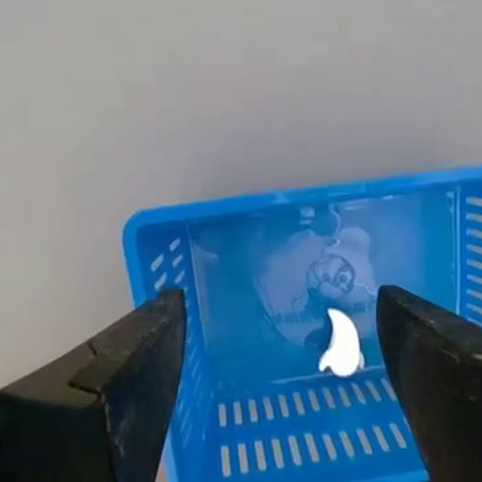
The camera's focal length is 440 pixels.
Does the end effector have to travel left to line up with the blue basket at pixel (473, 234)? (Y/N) N
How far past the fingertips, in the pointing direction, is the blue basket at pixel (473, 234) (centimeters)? 8.4cm
